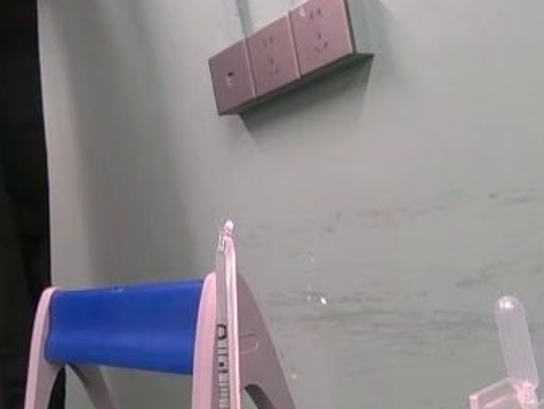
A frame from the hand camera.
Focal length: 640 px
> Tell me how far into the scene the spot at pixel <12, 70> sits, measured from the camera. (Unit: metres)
1.302 m.
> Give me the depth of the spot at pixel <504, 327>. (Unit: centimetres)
35.6 cm.
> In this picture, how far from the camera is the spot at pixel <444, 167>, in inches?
29.0 in.
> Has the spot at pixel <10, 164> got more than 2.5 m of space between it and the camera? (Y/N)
N.
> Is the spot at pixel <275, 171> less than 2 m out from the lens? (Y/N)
Y.
